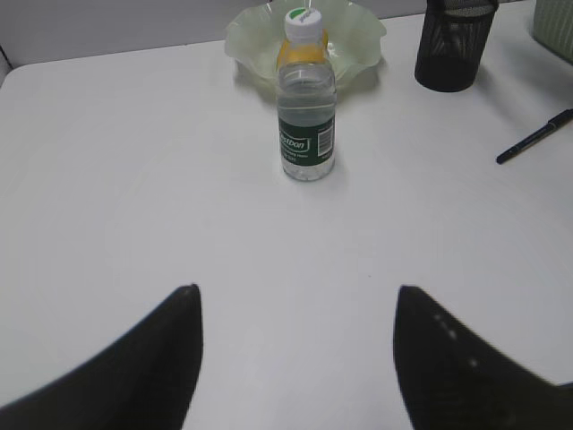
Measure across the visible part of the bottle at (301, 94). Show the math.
Physical span ≈ 5.4 cm
Opposite edges: (277, 94), (335, 94)
Apparent span = 335 − 277 = 58 px
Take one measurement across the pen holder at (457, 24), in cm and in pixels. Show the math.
Physical span ≈ 7.4 cm
Opposite edges: (422, 36), (483, 48)
Apparent span = √((483 − 422)² + (48 − 36)²) = 62 px
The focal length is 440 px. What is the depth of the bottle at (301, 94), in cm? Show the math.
Distance from the camera = focal length × physical span ÷ apparent span = 440 × 5.4 ÷ 58 = 41.0 cm
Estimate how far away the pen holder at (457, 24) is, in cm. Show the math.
Distance from the camera = focal length × physical span ÷ apparent span = 440 × 7.4 ÷ 62 = 52.5 cm
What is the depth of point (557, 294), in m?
0.381
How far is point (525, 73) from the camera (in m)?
0.594
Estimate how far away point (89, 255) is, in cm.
42.8
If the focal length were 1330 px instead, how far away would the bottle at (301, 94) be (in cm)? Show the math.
Distance from the camera = focal length × physical span ÷ apparent span = 1330 × 5.4 ÷ 58 = 123.8 cm
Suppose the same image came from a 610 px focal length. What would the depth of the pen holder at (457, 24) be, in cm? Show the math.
Distance from the camera = focal length × physical span ÷ apparent span = 610 × 7.4 ÷ 62 = 72.8 cm
